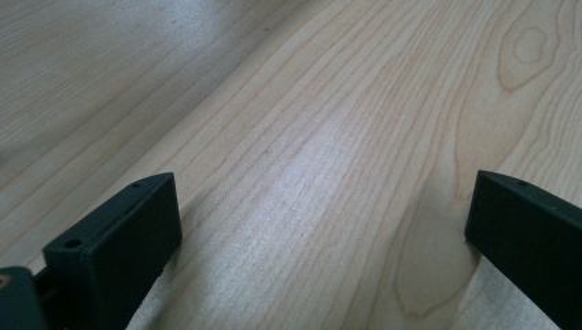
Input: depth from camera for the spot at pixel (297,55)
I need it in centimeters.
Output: about 11.5 centimeters
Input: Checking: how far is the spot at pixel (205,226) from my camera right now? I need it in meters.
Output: about 0.086 meters
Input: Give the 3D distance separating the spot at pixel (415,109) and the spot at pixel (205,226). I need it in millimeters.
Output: about 80 millimeters
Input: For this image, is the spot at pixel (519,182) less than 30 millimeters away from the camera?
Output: nope
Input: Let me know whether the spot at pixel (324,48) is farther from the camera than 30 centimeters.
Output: nope
